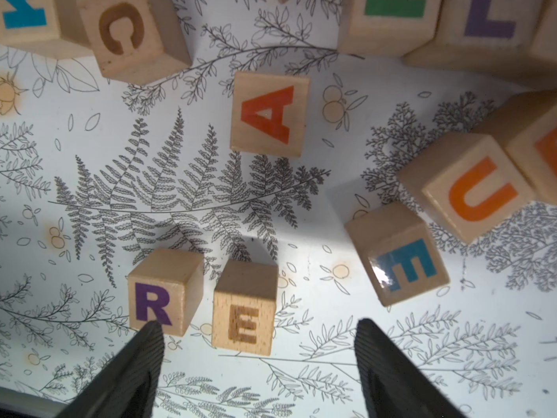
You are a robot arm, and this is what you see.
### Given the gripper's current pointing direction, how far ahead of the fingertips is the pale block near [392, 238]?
around 2.6 centimeters

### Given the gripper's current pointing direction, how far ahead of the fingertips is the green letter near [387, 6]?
around 4.6 centimeters

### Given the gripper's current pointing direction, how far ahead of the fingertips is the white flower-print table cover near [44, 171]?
around 7.8 centimeters

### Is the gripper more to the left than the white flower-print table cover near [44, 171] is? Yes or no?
no

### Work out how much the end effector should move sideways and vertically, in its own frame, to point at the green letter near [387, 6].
4.5 centimeters to the right / 9.8 centimeters up

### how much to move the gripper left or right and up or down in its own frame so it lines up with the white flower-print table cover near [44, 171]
12.6 centimeters to the left / 2.5 centimeters up

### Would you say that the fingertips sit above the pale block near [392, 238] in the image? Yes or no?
no

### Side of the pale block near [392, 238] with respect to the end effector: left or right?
right

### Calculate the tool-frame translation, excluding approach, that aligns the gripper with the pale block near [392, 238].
5.5 centimeters to the right / 2.0 centimeters up

